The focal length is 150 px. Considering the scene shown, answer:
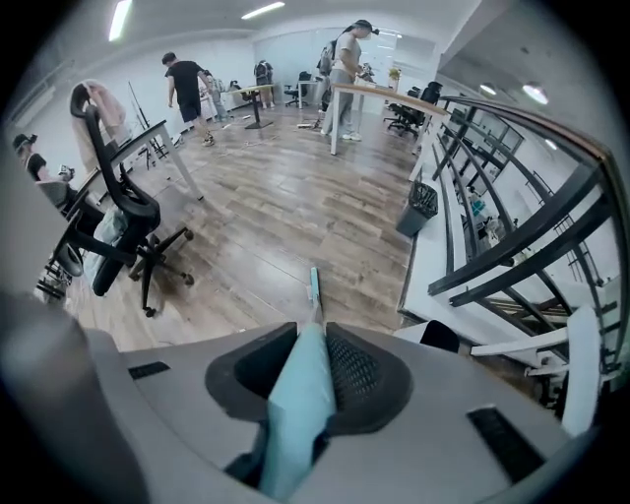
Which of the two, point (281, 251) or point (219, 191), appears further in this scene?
point (219, 191)

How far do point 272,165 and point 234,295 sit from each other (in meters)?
1.262

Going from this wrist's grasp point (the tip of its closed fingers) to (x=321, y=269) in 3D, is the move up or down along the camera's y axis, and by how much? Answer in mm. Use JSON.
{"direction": "down", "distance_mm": 56}

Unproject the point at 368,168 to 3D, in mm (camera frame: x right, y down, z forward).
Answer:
(567, -857, 1394)

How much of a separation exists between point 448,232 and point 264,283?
44.91 inches

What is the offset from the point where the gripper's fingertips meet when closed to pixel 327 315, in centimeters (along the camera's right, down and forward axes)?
(7.2, 28.3, 61.8)

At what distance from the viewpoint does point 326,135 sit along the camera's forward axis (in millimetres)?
1799

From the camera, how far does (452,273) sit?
541 millimetres

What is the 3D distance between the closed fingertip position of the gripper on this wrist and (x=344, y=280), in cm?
74.2

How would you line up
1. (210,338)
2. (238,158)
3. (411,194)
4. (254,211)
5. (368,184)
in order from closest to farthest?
(210,338)
(411,194)
(254,211)
(368,184)
(238,158)

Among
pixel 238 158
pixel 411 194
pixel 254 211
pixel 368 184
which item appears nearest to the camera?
pixel 411 194

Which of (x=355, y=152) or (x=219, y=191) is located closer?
(x=219, y=191)

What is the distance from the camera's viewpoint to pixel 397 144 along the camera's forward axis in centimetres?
186.4

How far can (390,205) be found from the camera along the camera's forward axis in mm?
1136

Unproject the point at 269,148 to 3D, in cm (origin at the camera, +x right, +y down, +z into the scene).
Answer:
(-55.4, -124.9, 156.2)

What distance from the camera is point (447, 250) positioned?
66.9 centimetres

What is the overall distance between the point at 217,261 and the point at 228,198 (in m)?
0.587

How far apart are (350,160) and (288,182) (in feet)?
2.507

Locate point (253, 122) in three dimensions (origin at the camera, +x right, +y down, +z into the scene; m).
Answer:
(-1.153, -2.413, 2.167)

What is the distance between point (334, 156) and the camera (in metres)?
1.486

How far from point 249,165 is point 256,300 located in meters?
1.365

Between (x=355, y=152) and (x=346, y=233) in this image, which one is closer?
(x=346, y=233)

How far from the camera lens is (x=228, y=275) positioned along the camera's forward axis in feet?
2.623

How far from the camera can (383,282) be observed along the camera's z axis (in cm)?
82.0

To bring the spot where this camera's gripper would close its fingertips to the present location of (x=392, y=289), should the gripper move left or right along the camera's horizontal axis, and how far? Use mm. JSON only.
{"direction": "right", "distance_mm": 462}

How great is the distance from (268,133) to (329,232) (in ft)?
6.580

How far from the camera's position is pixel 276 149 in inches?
60.98
